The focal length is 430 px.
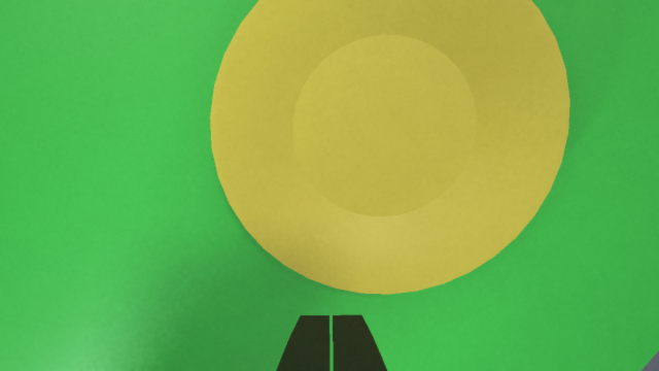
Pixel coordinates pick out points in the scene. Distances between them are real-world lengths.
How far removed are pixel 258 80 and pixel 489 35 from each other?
0.10 m

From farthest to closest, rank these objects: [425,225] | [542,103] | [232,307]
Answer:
[232,307]
[425,225]
[542,103]

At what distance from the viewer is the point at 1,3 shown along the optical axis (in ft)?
0.59

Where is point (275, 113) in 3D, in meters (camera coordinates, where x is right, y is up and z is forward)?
(-0.024, 0.031, 0.185)

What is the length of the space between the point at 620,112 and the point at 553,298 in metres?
0.10

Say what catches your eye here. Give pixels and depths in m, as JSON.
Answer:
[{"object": "plate", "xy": [389, 134], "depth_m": 0.193}]

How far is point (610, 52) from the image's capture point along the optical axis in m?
0.19

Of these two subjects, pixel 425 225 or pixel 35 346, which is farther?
pixel 35 346

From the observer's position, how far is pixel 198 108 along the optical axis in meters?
0.19

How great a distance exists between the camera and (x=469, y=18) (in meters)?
0.17

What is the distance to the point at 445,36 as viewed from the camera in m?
0.18

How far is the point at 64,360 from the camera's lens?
0.24m

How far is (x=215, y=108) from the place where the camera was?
173 mm

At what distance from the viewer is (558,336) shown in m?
0.23

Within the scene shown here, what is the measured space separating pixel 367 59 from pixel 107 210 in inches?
5.66

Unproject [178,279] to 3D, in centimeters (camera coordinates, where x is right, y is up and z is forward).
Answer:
(-7.8, -4.9, 22.1)

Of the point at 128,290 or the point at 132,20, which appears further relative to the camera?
the point at 128,290

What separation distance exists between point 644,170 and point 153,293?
0.25 metres
